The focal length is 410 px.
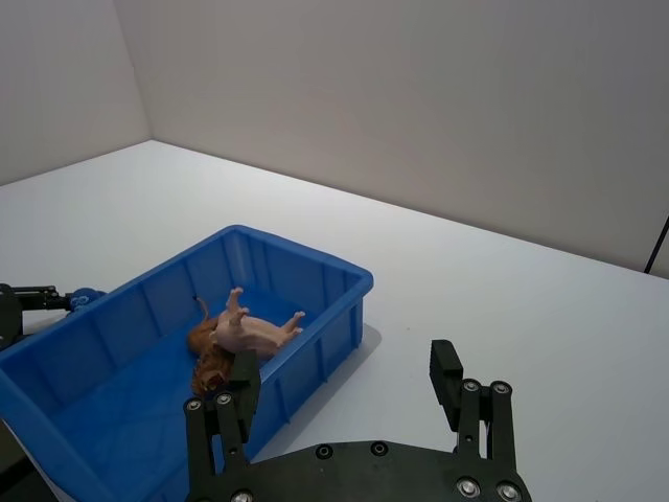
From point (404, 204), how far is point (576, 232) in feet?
0.736

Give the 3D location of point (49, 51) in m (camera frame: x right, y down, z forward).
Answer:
(-0.508, -0.359, 0.733)

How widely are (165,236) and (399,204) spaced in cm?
33.5

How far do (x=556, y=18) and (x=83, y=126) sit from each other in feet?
2.734

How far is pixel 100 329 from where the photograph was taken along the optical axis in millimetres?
339

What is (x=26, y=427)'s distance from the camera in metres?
0.243

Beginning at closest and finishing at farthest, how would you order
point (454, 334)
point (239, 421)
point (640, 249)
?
point (239, 421) → point (454, 334) → point (640, 249)

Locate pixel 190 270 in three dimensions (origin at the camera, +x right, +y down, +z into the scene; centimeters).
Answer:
(-13.7, 1.8, 39.6)

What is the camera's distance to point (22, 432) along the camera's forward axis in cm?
24.1

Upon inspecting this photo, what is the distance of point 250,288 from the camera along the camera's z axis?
44.8 cm

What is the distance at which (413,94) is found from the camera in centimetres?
51.8

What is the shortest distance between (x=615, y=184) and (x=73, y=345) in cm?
52.7

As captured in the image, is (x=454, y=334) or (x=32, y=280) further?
(x=32, y=280)

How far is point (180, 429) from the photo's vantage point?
1.026 feet

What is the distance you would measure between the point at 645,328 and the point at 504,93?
0.274 metres

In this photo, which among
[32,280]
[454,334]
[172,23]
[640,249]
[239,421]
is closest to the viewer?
[239,421]

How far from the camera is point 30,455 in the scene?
0.762 feet

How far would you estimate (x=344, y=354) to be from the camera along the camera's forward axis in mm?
358

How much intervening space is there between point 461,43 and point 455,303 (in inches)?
11.33

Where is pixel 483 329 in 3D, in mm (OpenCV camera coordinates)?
(141, 73, 384)

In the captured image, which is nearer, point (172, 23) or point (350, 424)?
point (350, 424)

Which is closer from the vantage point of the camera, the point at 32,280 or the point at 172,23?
the point at 32,280

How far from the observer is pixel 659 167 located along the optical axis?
0.392 metres
